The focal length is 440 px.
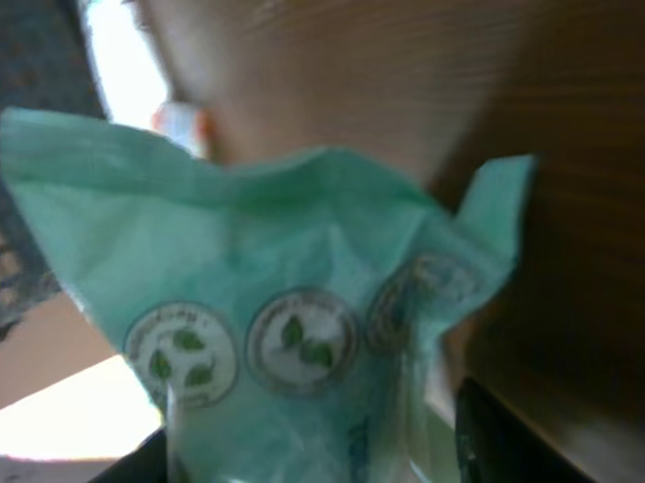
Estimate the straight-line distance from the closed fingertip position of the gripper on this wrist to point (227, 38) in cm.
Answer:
14.2

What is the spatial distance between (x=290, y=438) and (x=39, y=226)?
0.05 meters

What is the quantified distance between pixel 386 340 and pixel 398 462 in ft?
0.08

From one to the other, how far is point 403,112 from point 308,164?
0.03 m

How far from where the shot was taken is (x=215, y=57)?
19.5 centimetres

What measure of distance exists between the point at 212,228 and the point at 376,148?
0.05 metres

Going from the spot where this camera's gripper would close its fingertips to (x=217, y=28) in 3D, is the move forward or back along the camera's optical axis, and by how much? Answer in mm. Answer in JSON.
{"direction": "forward", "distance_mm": 82}

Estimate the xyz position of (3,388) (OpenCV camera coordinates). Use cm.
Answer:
(-68.5, 31.6, 96.1)

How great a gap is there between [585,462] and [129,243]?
0.299 ft

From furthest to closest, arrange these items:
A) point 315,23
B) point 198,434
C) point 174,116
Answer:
point 174,116, point 315,23, point 198,434

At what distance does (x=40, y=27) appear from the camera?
0.48 metres

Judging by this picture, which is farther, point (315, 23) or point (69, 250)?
point (315, 23)

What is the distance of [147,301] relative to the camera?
67 millimetres

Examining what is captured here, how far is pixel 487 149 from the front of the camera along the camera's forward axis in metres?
0.07

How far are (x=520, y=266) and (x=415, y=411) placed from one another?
0.104 feet

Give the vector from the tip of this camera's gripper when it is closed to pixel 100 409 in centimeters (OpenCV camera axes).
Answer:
(-50.9, 34.9, 91.5)

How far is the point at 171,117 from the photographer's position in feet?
0.82

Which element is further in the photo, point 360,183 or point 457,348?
point 457,348

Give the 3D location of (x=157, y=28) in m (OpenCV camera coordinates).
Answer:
(-0.107, -0.138, 0.286)

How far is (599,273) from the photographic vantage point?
2.36 inches

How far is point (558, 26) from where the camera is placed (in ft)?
0.17

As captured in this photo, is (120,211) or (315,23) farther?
(315,23)

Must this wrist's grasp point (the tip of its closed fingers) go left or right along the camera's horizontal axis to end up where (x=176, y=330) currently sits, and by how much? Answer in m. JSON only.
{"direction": "left", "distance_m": 0.026}

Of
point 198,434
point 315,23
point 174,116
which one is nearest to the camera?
point 198,434

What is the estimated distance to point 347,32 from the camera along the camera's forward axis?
3.63 inches

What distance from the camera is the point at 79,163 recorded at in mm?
69

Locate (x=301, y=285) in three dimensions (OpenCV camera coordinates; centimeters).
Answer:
(-0.3, 0.7, 6.6)
